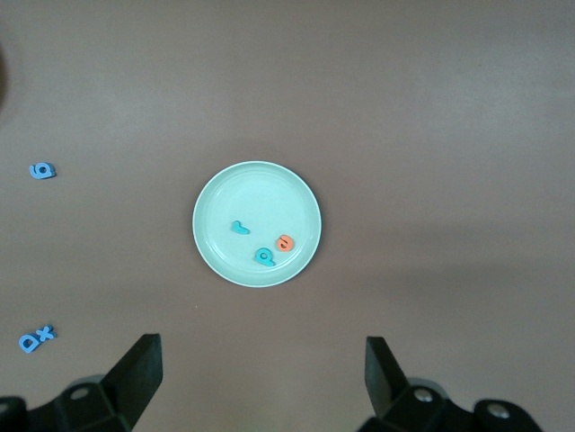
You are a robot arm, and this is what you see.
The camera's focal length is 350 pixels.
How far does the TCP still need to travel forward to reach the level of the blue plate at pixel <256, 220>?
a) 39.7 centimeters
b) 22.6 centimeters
a
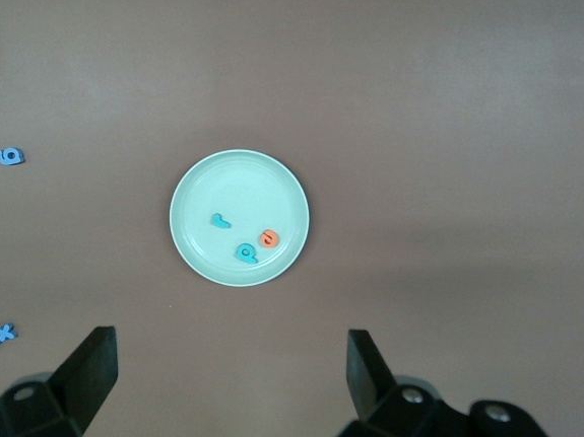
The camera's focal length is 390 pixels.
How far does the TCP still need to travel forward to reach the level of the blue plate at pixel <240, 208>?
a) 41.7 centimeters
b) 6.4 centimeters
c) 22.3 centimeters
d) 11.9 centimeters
a
